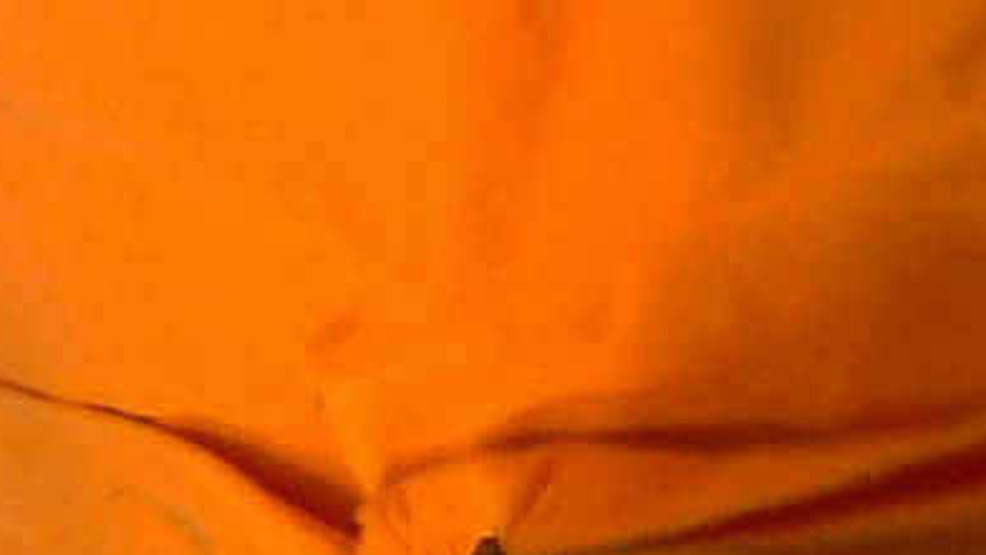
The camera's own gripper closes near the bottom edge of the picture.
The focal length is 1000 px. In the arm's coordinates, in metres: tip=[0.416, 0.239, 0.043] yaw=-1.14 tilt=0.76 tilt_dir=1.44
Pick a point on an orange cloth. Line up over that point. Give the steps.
Orange cloth: pixel (762, 208)
Spot straight below the gripper: (552, 514)
Offset right in the picture: about 0.023 m
Offset up in the picture: about 0.051 m
Picture right, in the arm's axes = (cos(yaw), sin(yaw)) = (cos(-1.14), sin(-1.14)) = (0.418, -0.909)
Picture up, in the arm's axes = (-sin(yaw), cos(yaw)) = (0.909, 0.418)
Move = offset right * picture right + offset up * picture up = 0.023 * (0.418, -0.909) + 0.051 * (0.909, 0.418) = (0.056, 0.000) m
Goal = tip + move = (0.416, 0.239) + (0.056, 0.000) = (0.472, 0.239) m
Distance to move = sqrt(0.056^2 + 0.000^2) = 0.056 m
Lined up to begin with (within 0.02 m)? 0.056 >= 0.02, so no
